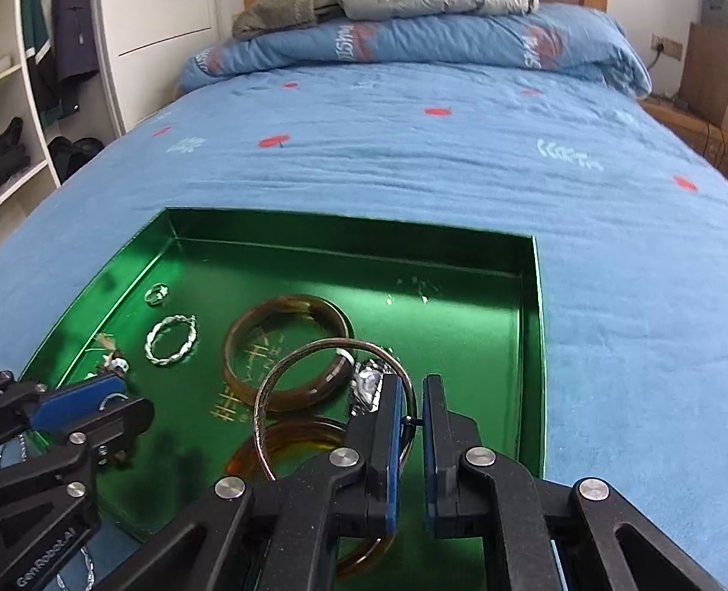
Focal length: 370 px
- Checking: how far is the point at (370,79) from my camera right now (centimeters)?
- ~73.2 cm
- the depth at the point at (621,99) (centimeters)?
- ~68.9 cm
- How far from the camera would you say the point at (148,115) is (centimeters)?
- ~118.9 cm
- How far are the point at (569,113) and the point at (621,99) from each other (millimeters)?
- ~383 mm
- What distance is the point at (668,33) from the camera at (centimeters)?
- ~85.7 cm
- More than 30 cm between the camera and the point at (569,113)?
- yes
